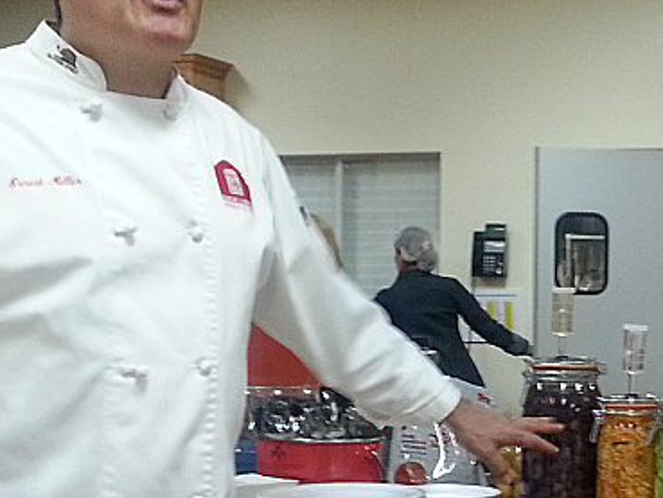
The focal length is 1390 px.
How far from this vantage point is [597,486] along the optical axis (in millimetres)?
2124

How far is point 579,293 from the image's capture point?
5.73 metres

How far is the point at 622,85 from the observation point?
19.0 feet

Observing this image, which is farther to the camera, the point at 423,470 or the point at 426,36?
the point at 426,36

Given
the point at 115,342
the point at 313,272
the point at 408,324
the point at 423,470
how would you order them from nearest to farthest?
the point at 115,342, the point at 313,272, the point at 423,470, the point at 408,324

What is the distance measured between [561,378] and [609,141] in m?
3.81

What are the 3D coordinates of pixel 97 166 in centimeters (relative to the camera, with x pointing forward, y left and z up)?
(157, 26, 9)

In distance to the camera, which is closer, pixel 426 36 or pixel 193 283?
pixel 193 283

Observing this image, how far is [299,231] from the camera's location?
183 cm

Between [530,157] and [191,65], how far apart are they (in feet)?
5.07

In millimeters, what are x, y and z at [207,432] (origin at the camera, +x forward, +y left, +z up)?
(1586, 141, -208)

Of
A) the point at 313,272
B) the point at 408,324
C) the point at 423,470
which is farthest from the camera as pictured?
the point at 408,324

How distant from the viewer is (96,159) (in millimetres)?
1572

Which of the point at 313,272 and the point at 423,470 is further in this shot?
the point at 423,470

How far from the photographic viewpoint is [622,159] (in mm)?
5739

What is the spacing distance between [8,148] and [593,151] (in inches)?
179

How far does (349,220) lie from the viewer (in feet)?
20.7

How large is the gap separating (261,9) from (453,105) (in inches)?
41.3

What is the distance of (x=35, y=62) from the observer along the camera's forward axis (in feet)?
5.35

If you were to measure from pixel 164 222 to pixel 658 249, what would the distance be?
14.3 ft

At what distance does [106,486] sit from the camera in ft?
4.95

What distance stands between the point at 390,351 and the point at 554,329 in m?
0.42

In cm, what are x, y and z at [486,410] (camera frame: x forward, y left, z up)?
(194, -22, -23)
